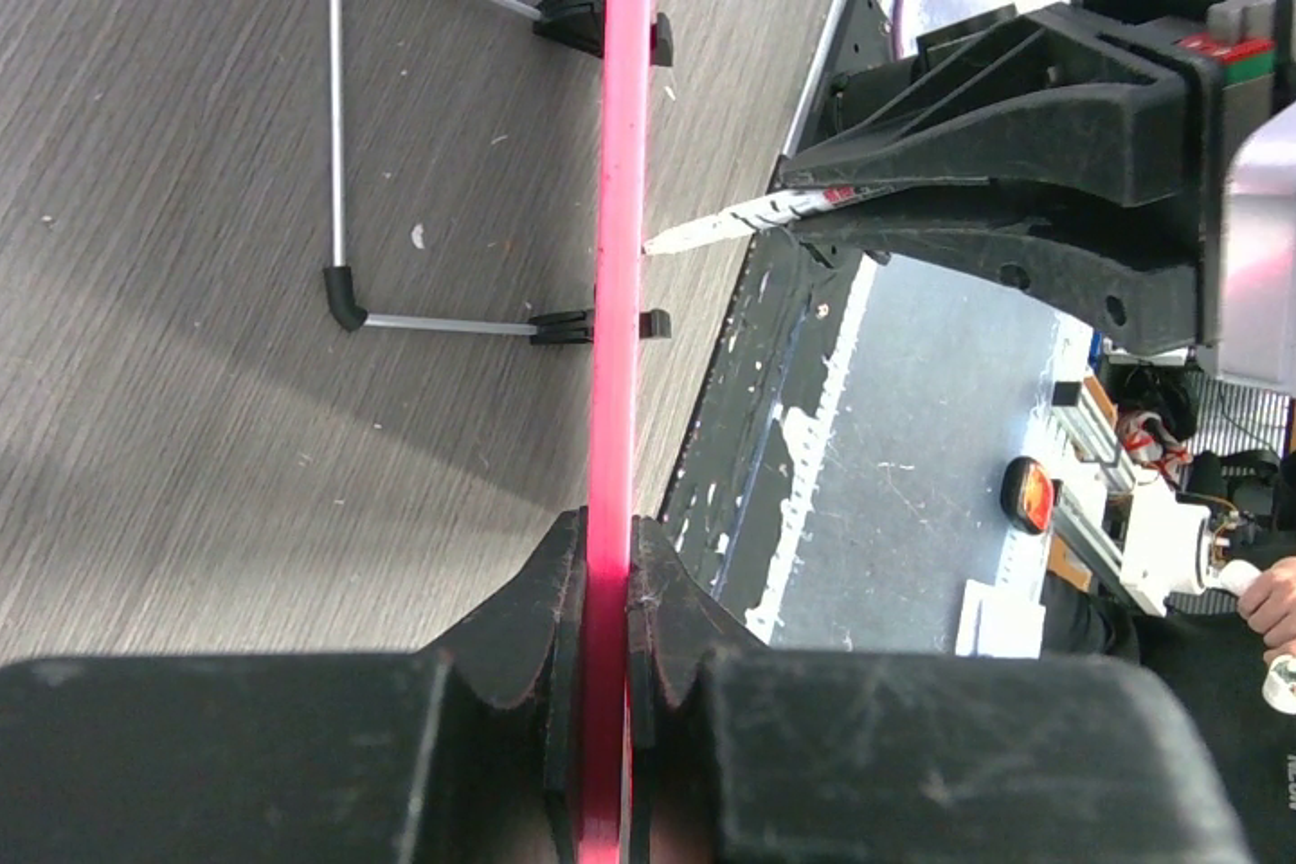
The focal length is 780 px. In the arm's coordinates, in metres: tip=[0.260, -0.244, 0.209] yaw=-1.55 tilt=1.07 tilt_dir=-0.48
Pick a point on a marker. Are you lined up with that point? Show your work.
Marker: at (771, 211)
Going straight down, the gripper lands at: (272, 484)
Gap right in the picture: about 0.104 m
Gap up in the picture: about 0.089 m
Picture right, in the arm's axes = (cos(yaw), sin(yaw)) = (cos(-1.55), sin(-1.55)) = (0.021, -1.000)
Picture up, in the arm's axes = (-sin(yaw), cos(yaw)) = (1.000, 0.021)
Move = gap right * picture right + gap up * picture up = 0.104 * (0.021, -1.000) + 0.089 * (1.000, 0.021) = (0.091, -0.102) m
Goal = tip + move = (0.260, -0.244) + (0.091, -0.102) = (0.351, -0.346) m
Distance to move = sqrt(0.091^2 + (-0.102)^2) = 0.137 m
Lined up (within 0.02 m)? 0.137 >= 0.02, so no
